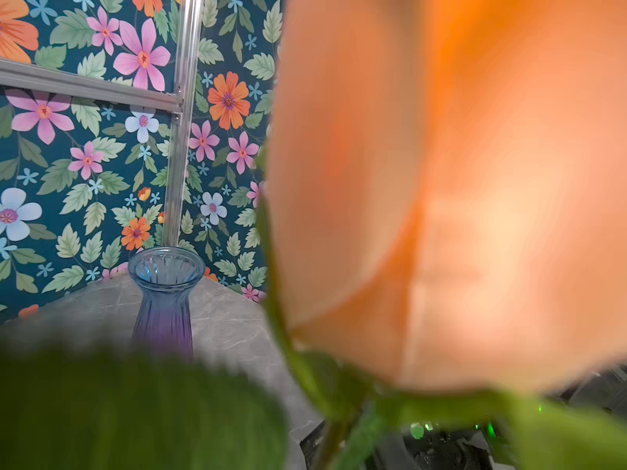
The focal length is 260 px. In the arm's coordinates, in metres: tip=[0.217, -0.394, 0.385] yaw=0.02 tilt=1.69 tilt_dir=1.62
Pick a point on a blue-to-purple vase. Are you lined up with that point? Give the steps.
Blue-to-purple vase: at (164, 292)
Where the gripper would land if lowered vertically: below the picture
Offset right in the picture ≈ -0.147 m
Offset up in the picture ≈ 0.233 m
Picture right, in the arm's axes = (cos(yaw), sin(yaw)) = (cos(0.02), sin(0.02)) = (1.000, 0.020)
Picture up, in the arm's axes = (-sin(yaw), cos(yaw)) = (-0.020, 1.000)
Move = offset right × picture right + offset up × picture up = -0.147 × (1.000, 0.020) + 0.233 × (-0.020, 1.000) = (-0.152, 0.230) m
Target = tip + move = (0.217, -0.394) + (-0.152, 0.230) = (0.065, -0.164) m
Distance to move = √((-0.152)² + 0.230²) = 0.276 m
Lined up (within 0.02 m)? 0.276 ≥ 0.02, so no
